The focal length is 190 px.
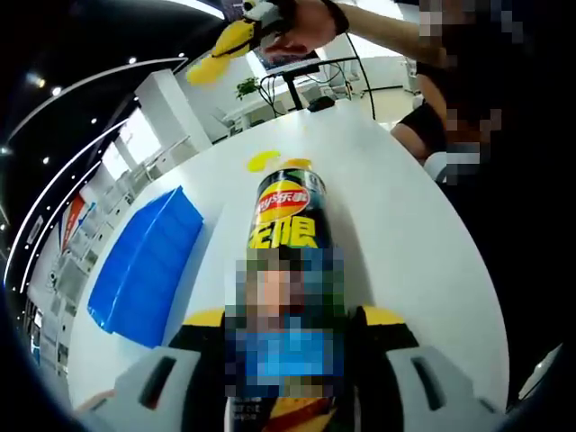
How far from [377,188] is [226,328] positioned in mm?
201

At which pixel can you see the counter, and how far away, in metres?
[396,207], 0.174 metres

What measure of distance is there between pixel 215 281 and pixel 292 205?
0.132 m

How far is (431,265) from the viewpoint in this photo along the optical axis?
120mm

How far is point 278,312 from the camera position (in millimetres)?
80

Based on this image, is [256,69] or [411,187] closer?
[411,187]

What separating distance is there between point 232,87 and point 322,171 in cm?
479.9

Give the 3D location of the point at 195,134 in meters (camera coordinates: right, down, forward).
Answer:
(-2.230, -1.924, 3.569)

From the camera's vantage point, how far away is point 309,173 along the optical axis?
0.168m

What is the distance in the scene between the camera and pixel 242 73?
3.360 m

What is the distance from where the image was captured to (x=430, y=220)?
0.146 meters

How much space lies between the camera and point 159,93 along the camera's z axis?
8.382 ft

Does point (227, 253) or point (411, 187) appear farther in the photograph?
point (227, 253)

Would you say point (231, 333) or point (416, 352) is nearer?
point (416, 352)

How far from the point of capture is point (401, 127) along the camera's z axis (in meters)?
0.614

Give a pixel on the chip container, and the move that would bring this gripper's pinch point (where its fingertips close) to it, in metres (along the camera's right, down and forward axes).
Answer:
(288,236), offset (-0.001, -0.041, -0.015)

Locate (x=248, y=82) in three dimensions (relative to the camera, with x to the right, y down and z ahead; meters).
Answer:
(-0.635, -1.928, 2.098)

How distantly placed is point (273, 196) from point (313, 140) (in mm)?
264

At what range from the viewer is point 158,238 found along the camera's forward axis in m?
0.191
